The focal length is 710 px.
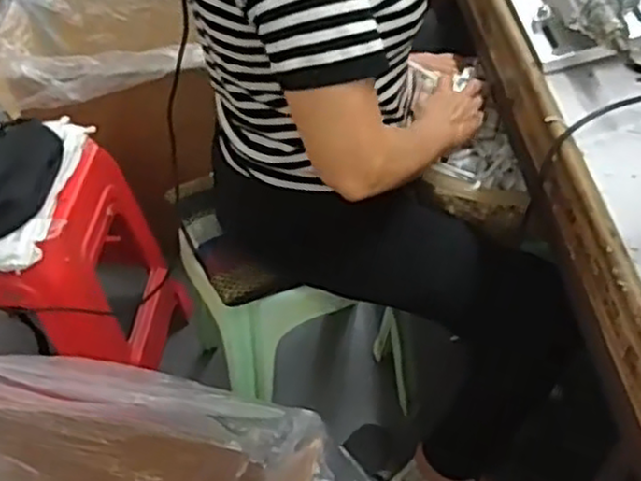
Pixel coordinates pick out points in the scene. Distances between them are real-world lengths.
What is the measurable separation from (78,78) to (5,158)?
0.254m

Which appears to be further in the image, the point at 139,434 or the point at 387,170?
the point at 139,434

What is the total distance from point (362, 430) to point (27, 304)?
606 mm

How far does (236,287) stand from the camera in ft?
3.025

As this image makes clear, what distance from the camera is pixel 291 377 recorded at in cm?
134.3

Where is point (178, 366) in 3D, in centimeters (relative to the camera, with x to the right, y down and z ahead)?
(-30.5, 27.1, 150.2)

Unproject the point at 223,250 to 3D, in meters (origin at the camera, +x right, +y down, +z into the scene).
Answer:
(-0.135, 0.015, 0.990)

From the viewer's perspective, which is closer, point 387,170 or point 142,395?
point 387,170

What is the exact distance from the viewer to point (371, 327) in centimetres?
142.7

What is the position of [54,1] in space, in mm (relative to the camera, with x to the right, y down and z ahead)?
(-554, -495, 1516)

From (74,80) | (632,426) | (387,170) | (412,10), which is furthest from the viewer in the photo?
(74,80)

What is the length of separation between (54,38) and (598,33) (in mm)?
1188

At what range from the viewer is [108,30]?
1569 millimetres

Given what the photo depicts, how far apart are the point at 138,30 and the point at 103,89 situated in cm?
40.0

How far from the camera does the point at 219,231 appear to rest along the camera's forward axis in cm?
99.3

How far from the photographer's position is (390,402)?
130.8cm

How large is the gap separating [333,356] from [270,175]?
0.655 m

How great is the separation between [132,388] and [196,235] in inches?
8.81

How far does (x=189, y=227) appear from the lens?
0.988m

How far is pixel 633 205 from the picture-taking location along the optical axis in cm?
64.1

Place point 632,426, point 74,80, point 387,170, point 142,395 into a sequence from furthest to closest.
point 74,80, point 142,395, point 387,170, point 632,426

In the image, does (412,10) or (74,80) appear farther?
(74,80)

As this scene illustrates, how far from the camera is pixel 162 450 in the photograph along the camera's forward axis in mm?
800
